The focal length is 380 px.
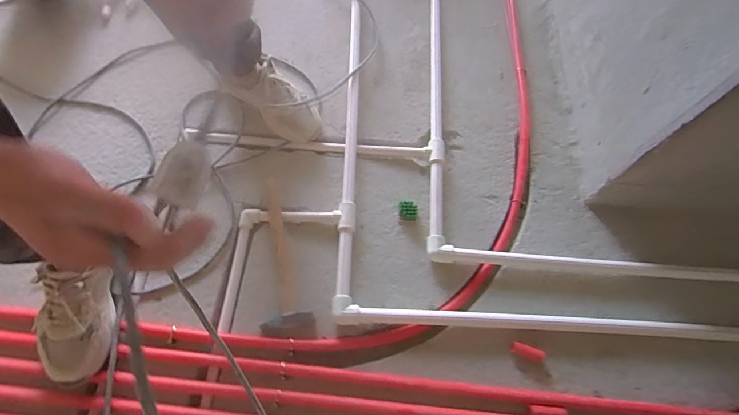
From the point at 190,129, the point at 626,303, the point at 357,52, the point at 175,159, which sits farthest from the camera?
the point at 357,52

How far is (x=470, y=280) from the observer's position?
77.5 cm

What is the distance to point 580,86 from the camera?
0.922 meters

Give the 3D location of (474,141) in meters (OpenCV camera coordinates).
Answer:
(0.248, -0.157, 0.921)

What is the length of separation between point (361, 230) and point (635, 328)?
54.2 cm

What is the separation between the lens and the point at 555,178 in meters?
0.890

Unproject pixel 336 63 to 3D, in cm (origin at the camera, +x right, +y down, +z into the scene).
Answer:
(-8.8, -38.3, 100.3)

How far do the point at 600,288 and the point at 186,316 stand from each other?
805 millimetres

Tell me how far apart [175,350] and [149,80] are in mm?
658

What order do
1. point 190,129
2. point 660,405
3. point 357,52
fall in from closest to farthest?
1. point 660,405
2. point 190,129
3. point 357,52

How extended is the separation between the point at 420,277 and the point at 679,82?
1.787ft

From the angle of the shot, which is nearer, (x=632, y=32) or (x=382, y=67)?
(x=632, y=32)

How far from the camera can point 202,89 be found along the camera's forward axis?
926 mm

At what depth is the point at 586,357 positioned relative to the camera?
2.347ft

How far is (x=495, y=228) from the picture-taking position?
0.834 m

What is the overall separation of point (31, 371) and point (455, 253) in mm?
805

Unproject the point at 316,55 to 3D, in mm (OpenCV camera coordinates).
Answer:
(-145, -412, 1021)

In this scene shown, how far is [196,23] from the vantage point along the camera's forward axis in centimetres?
37.6

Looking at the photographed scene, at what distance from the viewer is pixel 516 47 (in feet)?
3.428

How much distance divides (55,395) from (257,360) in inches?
13.84

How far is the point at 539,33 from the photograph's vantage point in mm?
1157

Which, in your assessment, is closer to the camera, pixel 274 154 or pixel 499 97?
pixel 274 154

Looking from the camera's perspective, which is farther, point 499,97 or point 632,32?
point 499,97
